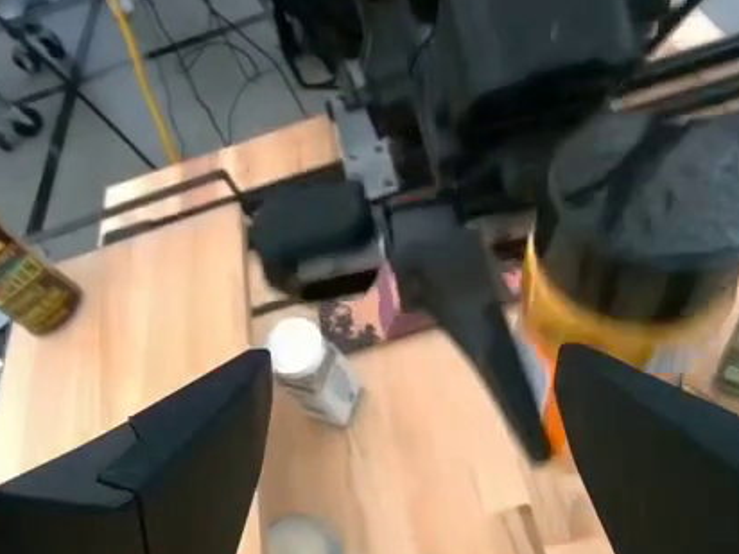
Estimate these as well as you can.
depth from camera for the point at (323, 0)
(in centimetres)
186.9

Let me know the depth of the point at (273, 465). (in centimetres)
48.7

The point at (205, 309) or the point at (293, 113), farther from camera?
point at (293, 113)

